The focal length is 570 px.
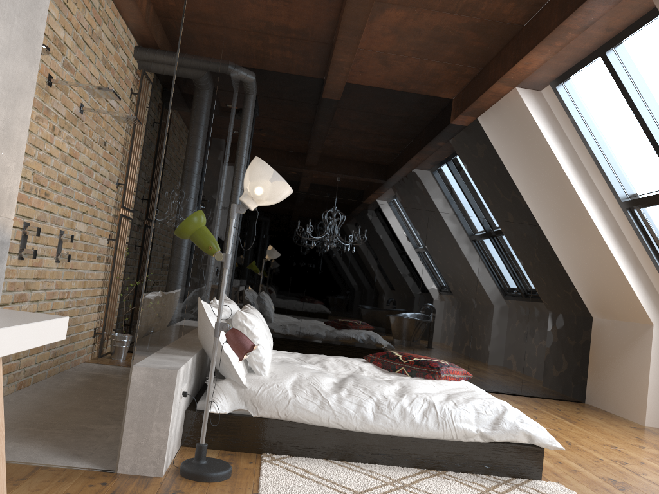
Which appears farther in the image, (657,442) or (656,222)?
(656,222)

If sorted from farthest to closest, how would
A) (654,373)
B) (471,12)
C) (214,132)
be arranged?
(654,373) → (471,12) → (214,132)

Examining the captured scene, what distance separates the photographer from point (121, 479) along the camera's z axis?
2.57 m

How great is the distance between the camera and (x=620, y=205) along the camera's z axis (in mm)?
5496

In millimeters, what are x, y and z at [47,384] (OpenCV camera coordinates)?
(-2089, 1024, 4235)

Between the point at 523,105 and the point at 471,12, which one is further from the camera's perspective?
the point at 523,105

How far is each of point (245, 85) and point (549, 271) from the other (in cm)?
409

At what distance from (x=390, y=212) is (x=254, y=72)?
2248mm

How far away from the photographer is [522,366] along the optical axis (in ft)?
21.8

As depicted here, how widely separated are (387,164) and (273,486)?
15.0 ft

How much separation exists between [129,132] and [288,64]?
188 cm

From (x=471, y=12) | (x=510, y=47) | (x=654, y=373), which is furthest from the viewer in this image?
(x=654, y=373)

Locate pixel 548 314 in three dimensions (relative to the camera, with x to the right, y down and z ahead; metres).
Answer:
(2.58, 0.80, 6.72)

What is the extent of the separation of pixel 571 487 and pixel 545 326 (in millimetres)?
3639

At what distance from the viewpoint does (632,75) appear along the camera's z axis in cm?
459

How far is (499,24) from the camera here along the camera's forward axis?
4.84 meters

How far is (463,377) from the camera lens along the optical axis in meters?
4.31

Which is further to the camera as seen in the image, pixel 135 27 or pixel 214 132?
pixel 135 27

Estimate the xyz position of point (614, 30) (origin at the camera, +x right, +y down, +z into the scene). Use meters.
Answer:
(2.18, -1.65, 4.35)

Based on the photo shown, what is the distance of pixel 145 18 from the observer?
16.7 feet

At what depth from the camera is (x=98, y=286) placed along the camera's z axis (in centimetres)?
542

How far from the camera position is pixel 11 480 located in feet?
7.90

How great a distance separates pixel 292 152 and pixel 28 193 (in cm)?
330
